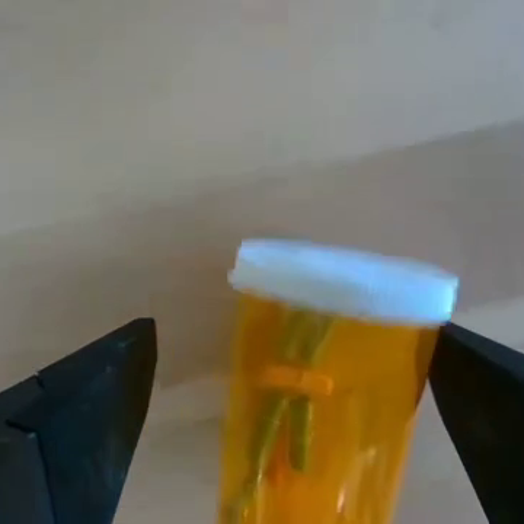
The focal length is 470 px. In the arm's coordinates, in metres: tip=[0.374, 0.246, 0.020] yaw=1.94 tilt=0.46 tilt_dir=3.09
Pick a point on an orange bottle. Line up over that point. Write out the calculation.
Orange bottle: pixel (326, 393)
Spot straight below the gripper: (289, 348)
Offset right in the picture ≈ 0.006 m
Offset up in the picture ≈ -0.009 m
Picture right, in the arm's axes = (cos(yaw), sin(yaw)) = (cos(1.94), sin(1.94)) = (-0.361, 0.933)
Picture up, in the arm's axes = (-sin(yaw), cos(yaw)) = (-0.933, -0.361)
Move = offset right · picture right + offset up · picture up = 0.006 · (-0.361, 0.933) + (-0.009) · (-0.933, -0.361) = (0.006, 0.009) m
New position = tip + move = (0.374, 0.246) + (0.006, 0.009) = (0.380, 0.255) m
Length of the move = √(0.006² + 0.009²) = 0.011 m
Lined up before moving (within 0.02 m)? 0.011 < 0.02, so yes
